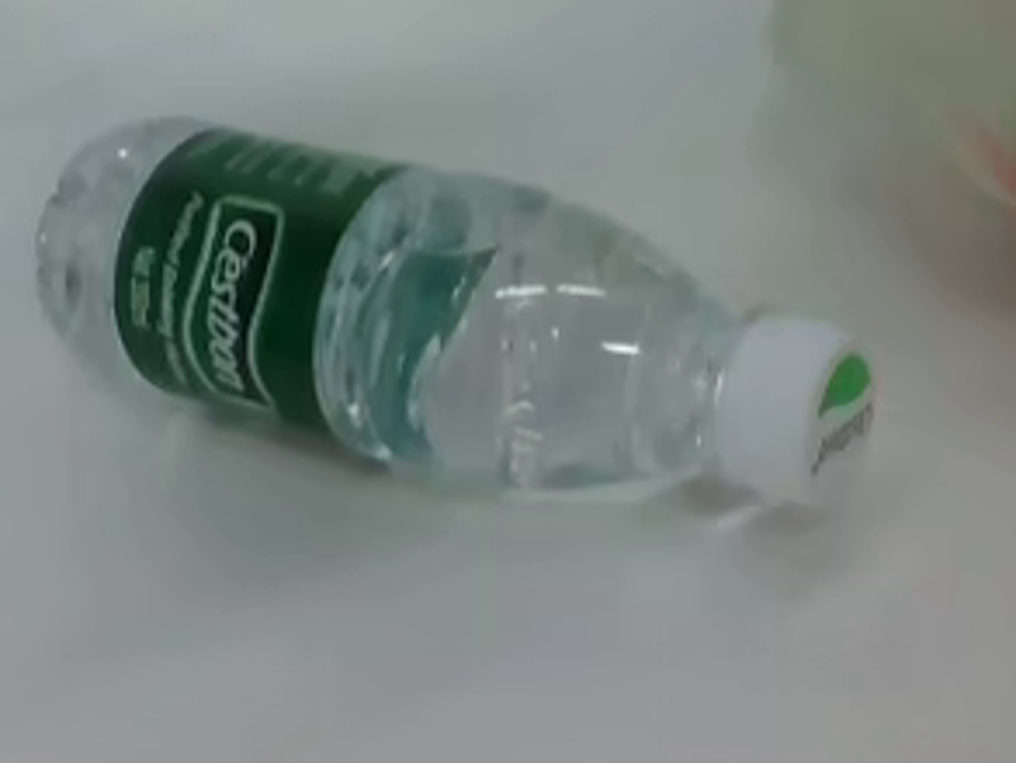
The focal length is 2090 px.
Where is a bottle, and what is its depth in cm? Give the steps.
Pixel: (459, 327)
Edge pixels: (407, 473), (501, 183)
Size in the image = √((501 − 407)² + (473 − 183)²) = 305 px
Physical size ≈ 5.9 cm
Distance = focal length × physical size / size in the image = 2090 × 5.9 / 305 = 40.4 cm
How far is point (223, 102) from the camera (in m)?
0.585
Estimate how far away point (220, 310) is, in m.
0.415
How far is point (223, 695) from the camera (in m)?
0.384
